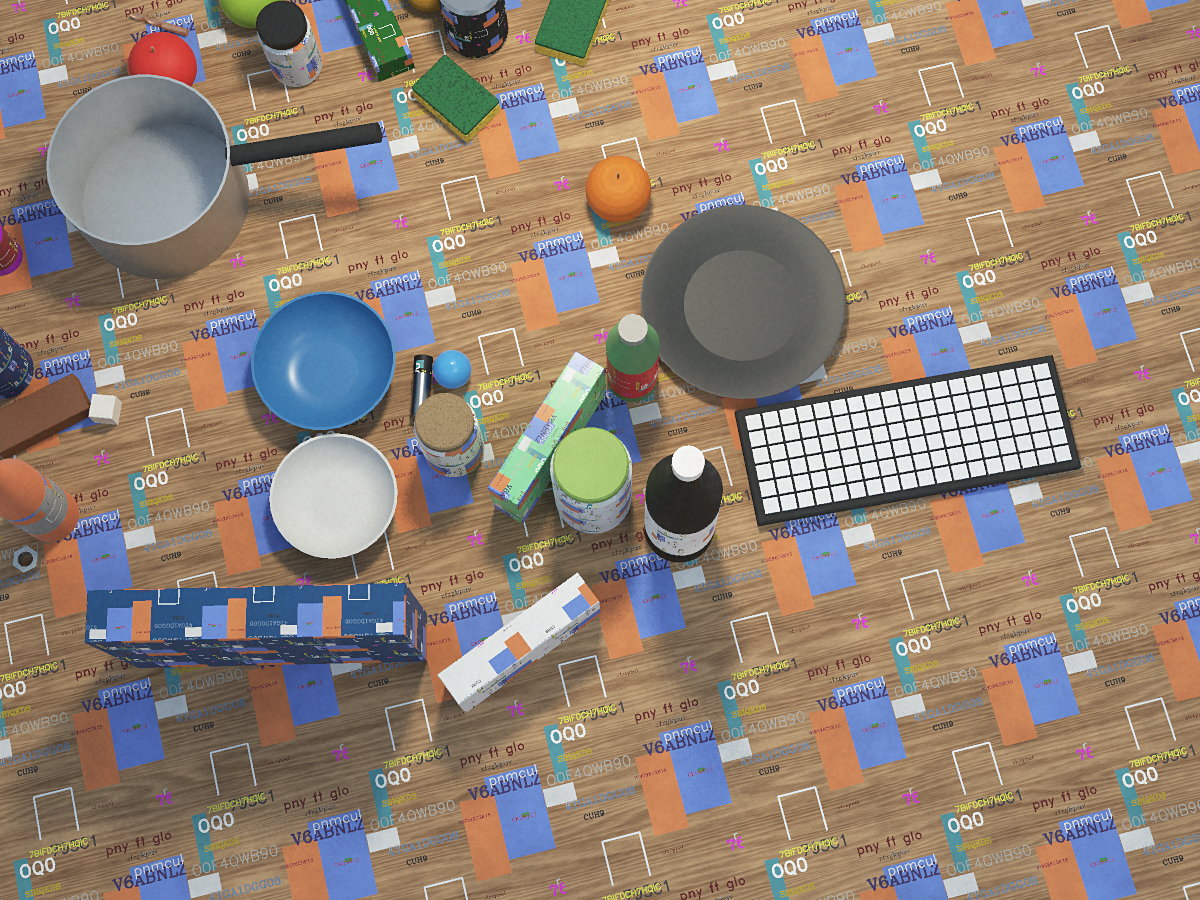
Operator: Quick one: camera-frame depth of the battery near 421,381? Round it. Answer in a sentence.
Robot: The range from the camera to the battery near 421,381 is 1.9 metres.
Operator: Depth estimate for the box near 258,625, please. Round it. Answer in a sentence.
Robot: The box near 258,625 lies at roughly 1.7 metres from the camera.
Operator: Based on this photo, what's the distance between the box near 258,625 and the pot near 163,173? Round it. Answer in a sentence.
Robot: The actual distance between the box near 258,625 and the pot near 163,173 is close to 0.6 metres.
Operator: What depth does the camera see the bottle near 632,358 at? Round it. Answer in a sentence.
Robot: The depth at the bottle near 632,358 is 1.8 metres.
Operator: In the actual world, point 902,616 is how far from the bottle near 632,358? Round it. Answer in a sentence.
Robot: Between point 902,616 and the bottle near 632,358, the distance is 0.4 metres.
